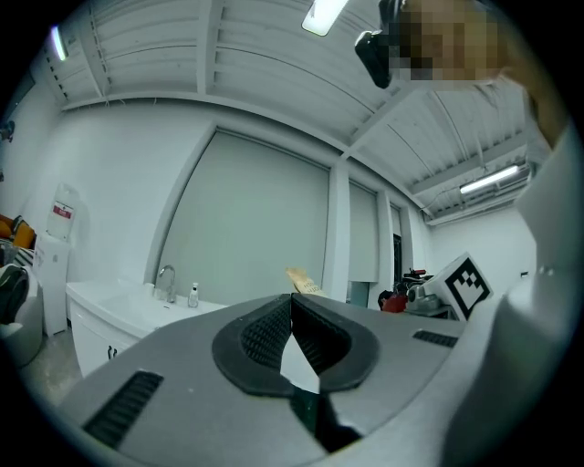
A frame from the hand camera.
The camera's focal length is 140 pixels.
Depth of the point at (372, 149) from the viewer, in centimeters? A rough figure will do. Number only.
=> 164
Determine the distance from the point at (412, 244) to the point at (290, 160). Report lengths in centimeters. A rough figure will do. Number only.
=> 254
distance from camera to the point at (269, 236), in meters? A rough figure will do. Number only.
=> 1.26
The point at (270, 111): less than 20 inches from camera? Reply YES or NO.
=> NO
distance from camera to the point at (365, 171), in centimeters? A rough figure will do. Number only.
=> 186
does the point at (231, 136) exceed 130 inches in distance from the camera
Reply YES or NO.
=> NO
